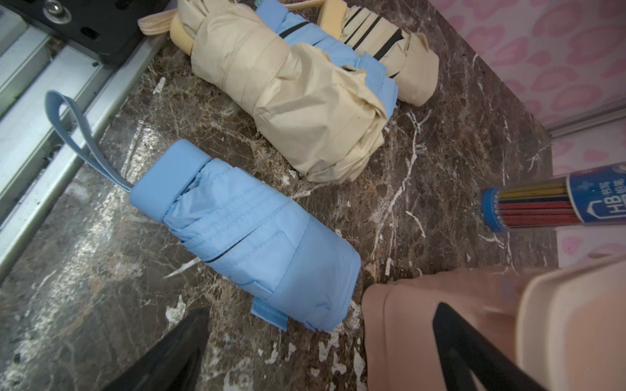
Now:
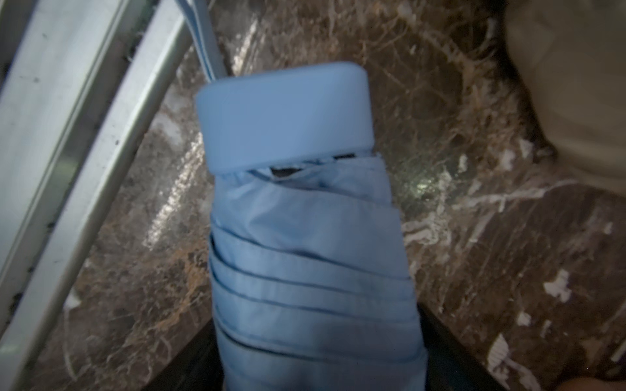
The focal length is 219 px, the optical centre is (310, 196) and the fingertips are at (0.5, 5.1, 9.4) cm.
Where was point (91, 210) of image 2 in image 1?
[10, 250]
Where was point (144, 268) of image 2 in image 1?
[53, 287]
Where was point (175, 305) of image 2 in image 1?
[79, 310]
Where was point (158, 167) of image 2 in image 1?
[69, 214]
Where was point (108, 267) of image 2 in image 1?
[19, 292]
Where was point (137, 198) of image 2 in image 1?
[51, 236]
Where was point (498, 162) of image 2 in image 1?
[281, 181]
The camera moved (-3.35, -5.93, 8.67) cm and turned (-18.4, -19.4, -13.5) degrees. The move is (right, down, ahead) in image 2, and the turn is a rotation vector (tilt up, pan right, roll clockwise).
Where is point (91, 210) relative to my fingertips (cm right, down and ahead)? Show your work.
In image 1: (10, 250)
Lens distortion: small
Corrected for the turn = (10, 250) rotated by (18.4, 19.4, 13.5) degrees = (160, 129)
Shift in y = 129 − 210 = -81 px
Pixels from centre = 129 − 196 = -67 px
Depth = (focal length × move down − pixels from centre × move ahead) / shift = (219 × (-5.93) − (-67) × 8.67) / (-81) = (-1298.67 − (-580.89)) / (-81) = -717.78 / (-81) = 8.9 cm
Right of the camera = (x − centre x) × depth / focal length = (91 − 310) × 8.9 / 219 = -8.9 cm
Down from the camera = (y − centre y) × depth / focal length = (210 − 196) × 8.9 / 219 = 0.6 cm
Offset = (right, down, depth) − fingertips = (-8.9, 0.6, 8.9) − (0.5, 5.1, 9.4) = (-9.4, -4.5, -0.5) cm
Between the fingers? no
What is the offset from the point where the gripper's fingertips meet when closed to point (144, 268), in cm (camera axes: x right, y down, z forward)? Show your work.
In image 1: (53, 287)
Lens distortion: small
Corrected for the turn = (53, 287) rotated by (18.4, 19.4, 13.5) degrees = (184, 162)
Shift in y = 162 − 268 = -106 px
Pixels from centre = 162 − 196 = -34 px
Depth = (focal length × move down − pixels from centre × move ahead) / shift = (219 × (-5.93) − (-34) × 8.67) / (-106) = (-1298.67 − (-294.78)) / (-106) = -1003.89 / (-106) = 9.5 cm
Right of the camera ≈ -7.3 cm
Down from the camera ≈ 2.9 cm
Offset = (right, down, depth) − fingertips = (-7.3, 2.9, 9.5) − (0.5, 5.1, 9.4) = (-7.8, -2.2, 0.1) cm
Between the fingers? no
